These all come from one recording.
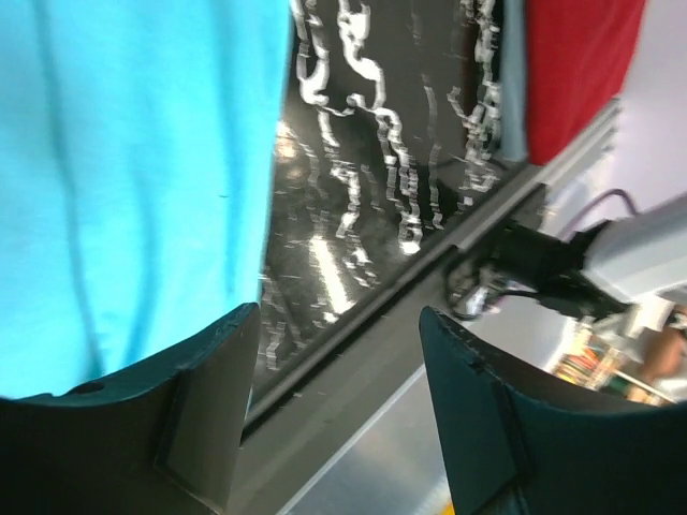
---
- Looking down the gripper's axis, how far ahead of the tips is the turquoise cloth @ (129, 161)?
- 7.9 cm
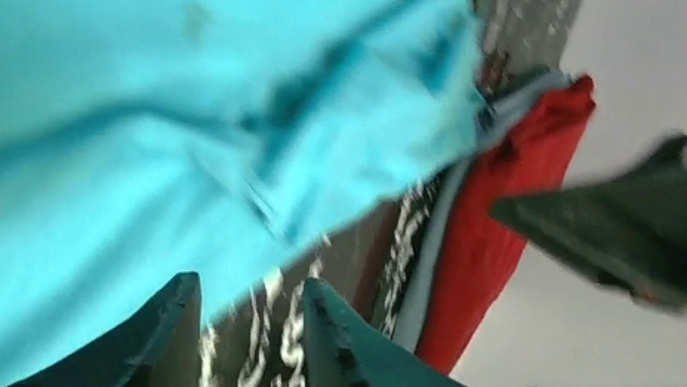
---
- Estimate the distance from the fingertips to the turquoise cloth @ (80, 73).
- 7.1 cm
